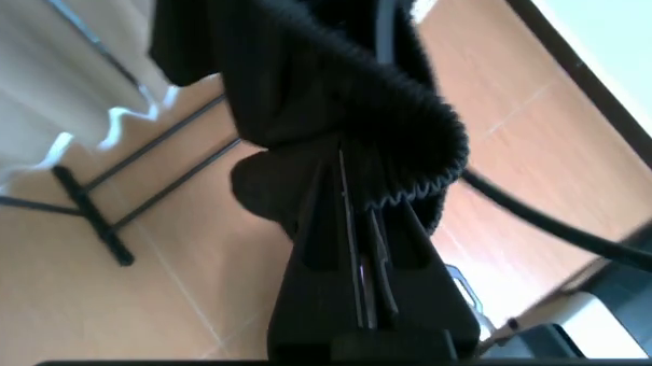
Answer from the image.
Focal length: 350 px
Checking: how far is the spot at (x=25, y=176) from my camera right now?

~114.4 centimeters

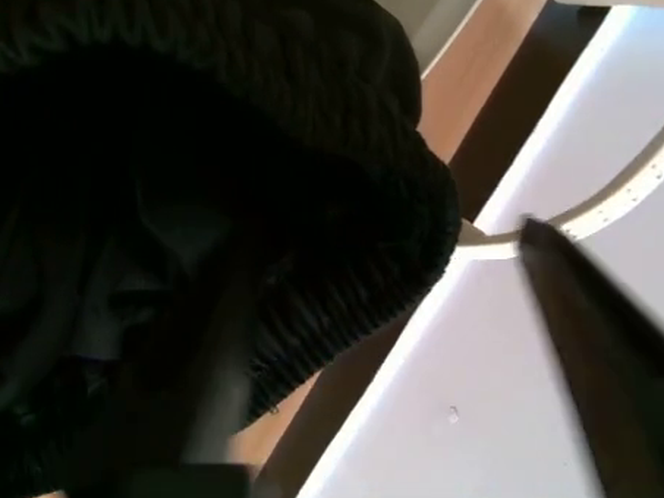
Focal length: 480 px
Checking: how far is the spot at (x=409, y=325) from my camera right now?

~57.9 centimeters

